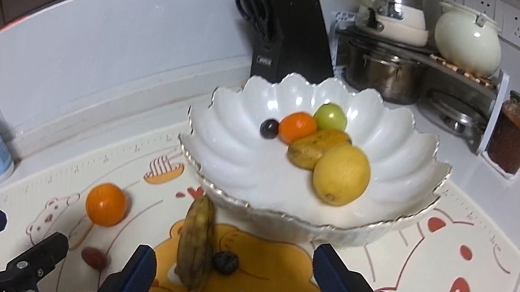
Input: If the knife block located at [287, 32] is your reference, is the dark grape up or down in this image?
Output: Down.
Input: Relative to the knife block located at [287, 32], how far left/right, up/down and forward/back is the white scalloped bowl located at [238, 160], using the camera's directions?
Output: 8.4 cm to the left; 22.3 cm down; 7.0 cm back.
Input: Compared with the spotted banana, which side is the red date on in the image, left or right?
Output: Left.
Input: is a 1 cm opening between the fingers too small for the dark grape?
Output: Yes.
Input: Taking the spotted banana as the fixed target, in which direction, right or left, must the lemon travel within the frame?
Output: Left.
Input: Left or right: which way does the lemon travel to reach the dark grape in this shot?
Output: Left.
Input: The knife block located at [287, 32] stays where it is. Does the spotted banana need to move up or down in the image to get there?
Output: Up.
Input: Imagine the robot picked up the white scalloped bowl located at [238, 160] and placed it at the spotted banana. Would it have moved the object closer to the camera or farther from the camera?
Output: Closer.
